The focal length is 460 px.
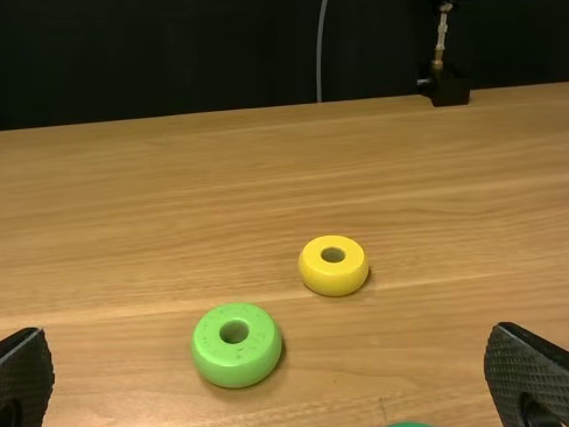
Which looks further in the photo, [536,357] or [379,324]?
[379,324]

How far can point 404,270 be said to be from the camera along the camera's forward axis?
0.335 metres

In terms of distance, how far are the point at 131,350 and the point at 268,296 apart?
95mm

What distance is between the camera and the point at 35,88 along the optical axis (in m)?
0.650

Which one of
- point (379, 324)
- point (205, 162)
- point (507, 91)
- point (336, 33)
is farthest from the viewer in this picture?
point (336, 33)

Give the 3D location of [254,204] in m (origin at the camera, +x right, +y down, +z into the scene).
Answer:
(-0.027, -0.008, 0.411)

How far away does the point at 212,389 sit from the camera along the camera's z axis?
258mm

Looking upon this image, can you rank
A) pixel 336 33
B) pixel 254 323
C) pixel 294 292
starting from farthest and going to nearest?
pixel 336 33, pixel 294 292, pixel 254 323

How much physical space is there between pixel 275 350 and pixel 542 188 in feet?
0.983

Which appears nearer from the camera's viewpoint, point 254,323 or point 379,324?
point 254,323

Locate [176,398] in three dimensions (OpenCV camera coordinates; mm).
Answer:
(-60, 102, 254)

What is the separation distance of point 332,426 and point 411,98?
47.1cm

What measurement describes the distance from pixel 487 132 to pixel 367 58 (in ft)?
0.788

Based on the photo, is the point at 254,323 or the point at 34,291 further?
the point at 34,291

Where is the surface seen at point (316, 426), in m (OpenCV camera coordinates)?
(0.016, 0.109, 0.240)

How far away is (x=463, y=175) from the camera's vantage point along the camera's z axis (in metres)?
0.441

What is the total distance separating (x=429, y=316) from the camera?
0.978 feet

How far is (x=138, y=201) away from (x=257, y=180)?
0.378 ft

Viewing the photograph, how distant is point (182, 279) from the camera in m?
0.333

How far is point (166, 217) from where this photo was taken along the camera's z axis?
40.0 centimetres

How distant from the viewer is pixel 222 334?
0.268 m

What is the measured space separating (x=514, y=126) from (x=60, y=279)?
1.617 feet

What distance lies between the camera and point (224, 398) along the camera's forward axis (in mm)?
253
